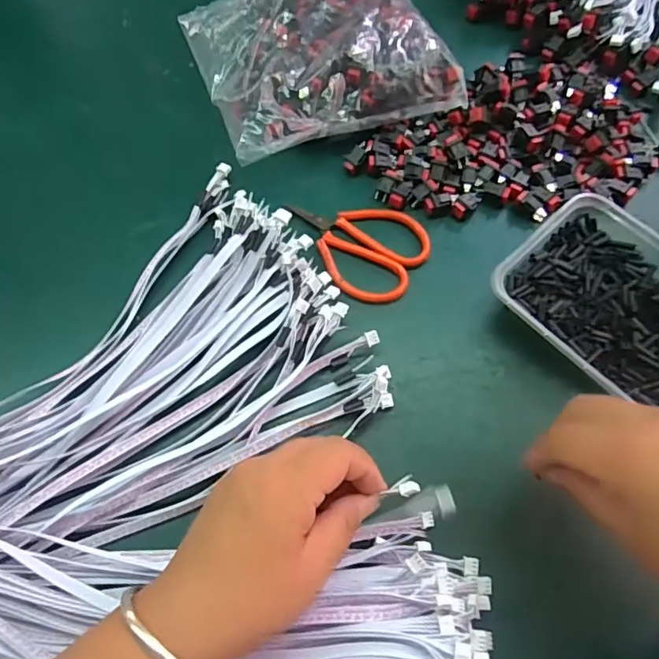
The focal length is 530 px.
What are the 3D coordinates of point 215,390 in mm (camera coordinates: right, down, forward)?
(-77, 41, 355)

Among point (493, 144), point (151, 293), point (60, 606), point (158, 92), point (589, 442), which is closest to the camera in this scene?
point (589, 442)

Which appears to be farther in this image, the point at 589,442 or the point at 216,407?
the point at 216,407

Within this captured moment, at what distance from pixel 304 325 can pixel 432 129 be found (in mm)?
202

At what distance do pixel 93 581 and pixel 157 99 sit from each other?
0.391 m

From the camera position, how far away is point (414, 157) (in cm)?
41.9

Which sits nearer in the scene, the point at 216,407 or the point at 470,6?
the point at 216,407

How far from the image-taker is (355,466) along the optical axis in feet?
0.845

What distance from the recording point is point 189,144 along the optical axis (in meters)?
0.454

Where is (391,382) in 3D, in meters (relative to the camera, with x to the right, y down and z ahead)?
(0.041, 0.036, 0.357)

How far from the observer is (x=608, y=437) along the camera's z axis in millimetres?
237

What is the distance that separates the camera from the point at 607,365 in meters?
0.342

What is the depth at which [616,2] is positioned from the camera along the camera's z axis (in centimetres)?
45.5

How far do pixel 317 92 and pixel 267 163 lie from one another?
66mm

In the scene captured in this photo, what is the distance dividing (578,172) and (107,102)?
398 mm

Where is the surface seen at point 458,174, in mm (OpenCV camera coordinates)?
(100, -120, 415)

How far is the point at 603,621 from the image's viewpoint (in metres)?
0.300

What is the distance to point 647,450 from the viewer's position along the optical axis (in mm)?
225

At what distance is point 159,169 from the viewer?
0.446 m

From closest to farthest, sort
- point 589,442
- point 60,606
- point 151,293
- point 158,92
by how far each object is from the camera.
point 589,442, point 60,606, point 151,293, point 158,92

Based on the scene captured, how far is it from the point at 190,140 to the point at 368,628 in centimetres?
39.2

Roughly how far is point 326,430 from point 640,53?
40.6 centimetres

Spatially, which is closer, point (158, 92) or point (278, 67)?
point (278, 67)
